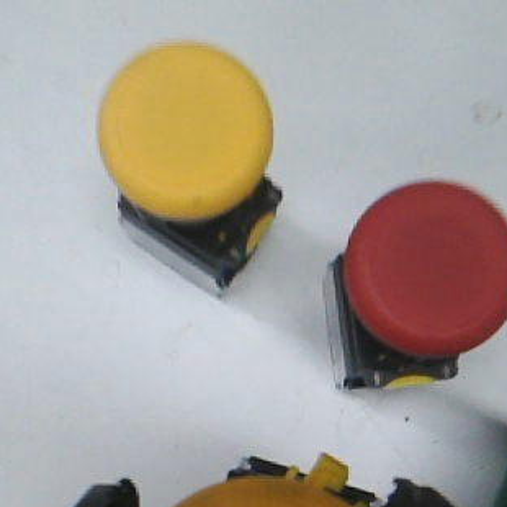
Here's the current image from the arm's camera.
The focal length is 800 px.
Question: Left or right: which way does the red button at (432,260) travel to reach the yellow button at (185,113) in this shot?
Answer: left

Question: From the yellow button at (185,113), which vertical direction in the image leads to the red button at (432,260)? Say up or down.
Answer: down

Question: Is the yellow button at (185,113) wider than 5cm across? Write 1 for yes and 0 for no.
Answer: 0

